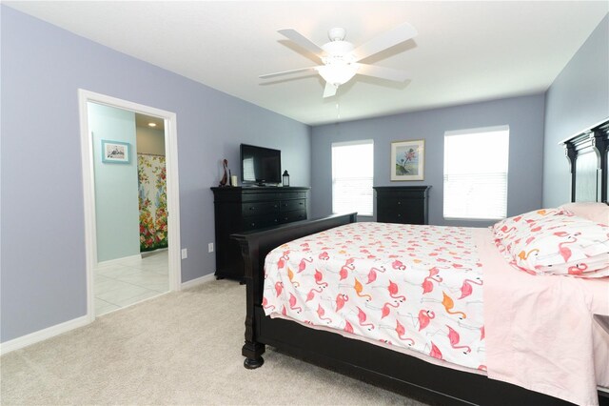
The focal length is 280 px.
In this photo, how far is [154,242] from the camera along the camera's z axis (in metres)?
5.55

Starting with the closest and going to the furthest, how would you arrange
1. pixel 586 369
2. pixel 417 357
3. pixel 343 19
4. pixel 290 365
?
1. pixel 586 369
2. pixel 417 357
3. pixel 290 365
4. pixel 343 19

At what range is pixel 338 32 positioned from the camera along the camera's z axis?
6.89 feet

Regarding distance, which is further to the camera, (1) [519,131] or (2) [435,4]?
(1) [519,131]

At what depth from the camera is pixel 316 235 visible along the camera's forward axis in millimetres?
2371

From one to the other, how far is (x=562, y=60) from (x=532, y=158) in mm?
1614

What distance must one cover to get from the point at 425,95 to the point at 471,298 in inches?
145

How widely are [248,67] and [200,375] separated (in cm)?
296

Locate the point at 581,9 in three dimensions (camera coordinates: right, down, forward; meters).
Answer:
(2.13, -1.49, 2.18)

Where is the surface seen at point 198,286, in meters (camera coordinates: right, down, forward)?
(-1.34, 1.05, 3.59)

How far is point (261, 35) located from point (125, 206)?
3.61 meters

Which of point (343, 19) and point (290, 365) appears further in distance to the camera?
point (343, 19)

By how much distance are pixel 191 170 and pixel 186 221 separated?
647 millimetres

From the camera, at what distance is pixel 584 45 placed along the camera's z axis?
266cm

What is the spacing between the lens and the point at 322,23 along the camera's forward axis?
2.36 metres

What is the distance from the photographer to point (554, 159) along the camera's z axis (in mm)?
3572

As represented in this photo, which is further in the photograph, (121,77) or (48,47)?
(121,77)

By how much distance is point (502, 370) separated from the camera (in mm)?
1220

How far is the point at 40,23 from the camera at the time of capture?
7.55 feet

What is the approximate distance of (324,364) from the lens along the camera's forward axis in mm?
1698

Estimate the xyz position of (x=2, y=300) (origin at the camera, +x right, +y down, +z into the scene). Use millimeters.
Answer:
(-2253, 727, 2117)

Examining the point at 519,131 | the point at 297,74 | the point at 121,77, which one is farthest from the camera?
the point at 519,131

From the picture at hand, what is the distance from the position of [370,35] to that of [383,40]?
775 millimetres
